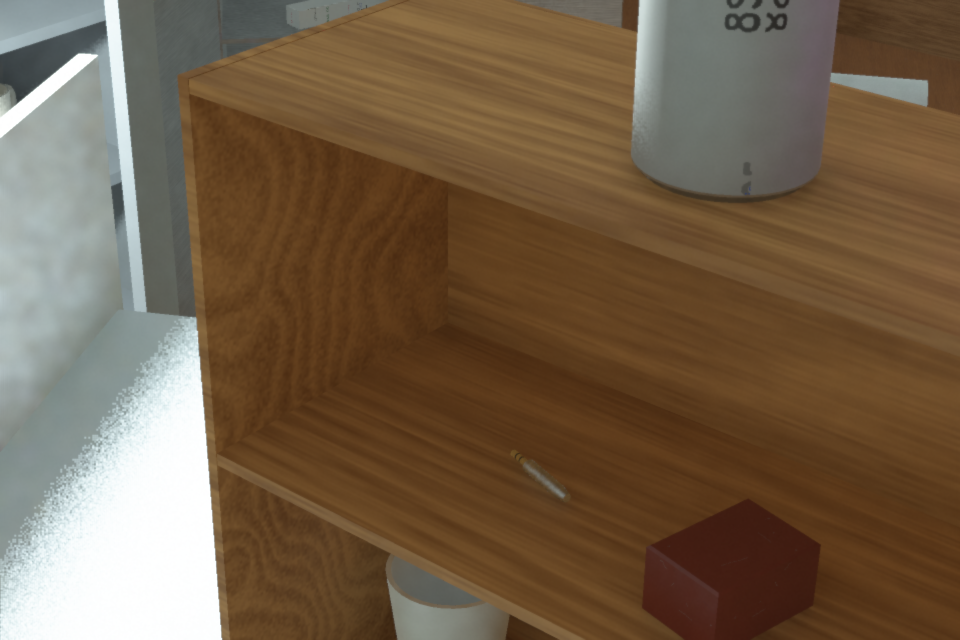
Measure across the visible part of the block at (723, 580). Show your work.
Real span ≈ 7.5 cm
Opposite edges: (652, 615), (811, 539)
Span in pixels = √((811 - 652)² + (615 - 539)²) = 176 px
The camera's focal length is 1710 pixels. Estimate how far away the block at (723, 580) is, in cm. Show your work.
Distance from the camera = focal length × real span / span in pixels = 1710 × 7.5 / 176 = 72.9 cm
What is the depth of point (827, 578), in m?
0.765
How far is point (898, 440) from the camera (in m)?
0.805
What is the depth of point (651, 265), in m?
0.862
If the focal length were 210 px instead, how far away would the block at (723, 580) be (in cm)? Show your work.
Distance from the camera = focal length × real span / span in pixels = 210 × 7.5 / 176 = 8.9 cm
